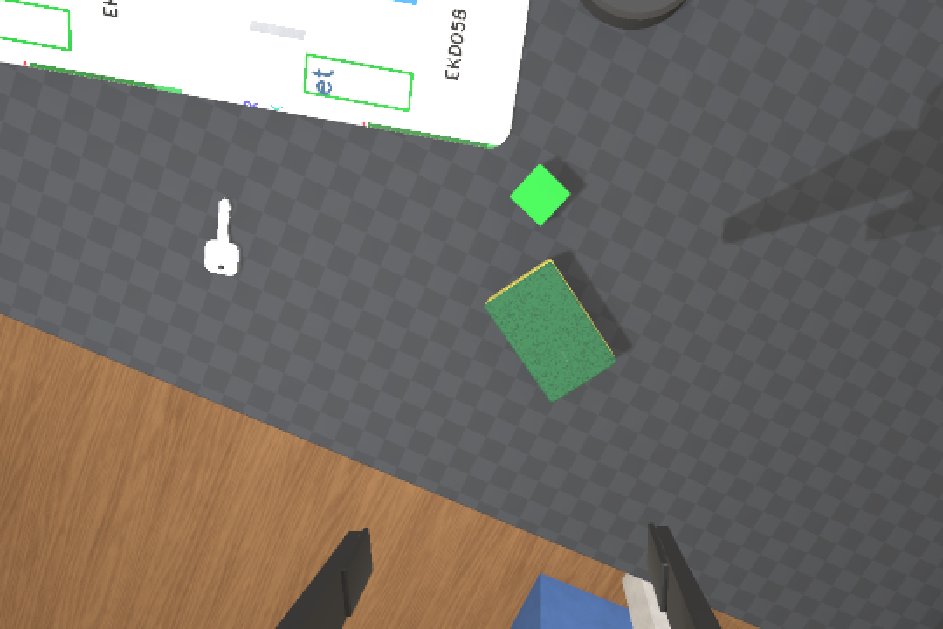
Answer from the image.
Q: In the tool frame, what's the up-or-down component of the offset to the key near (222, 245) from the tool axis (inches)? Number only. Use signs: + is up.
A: 2.3
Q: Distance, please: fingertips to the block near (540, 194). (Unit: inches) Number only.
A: 10.2
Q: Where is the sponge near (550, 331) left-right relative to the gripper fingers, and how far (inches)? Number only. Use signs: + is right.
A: 0.6
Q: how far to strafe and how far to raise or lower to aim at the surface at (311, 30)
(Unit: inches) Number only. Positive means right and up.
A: [-5.8, 8.0]
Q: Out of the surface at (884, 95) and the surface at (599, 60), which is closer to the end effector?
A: surface at (599, 60)
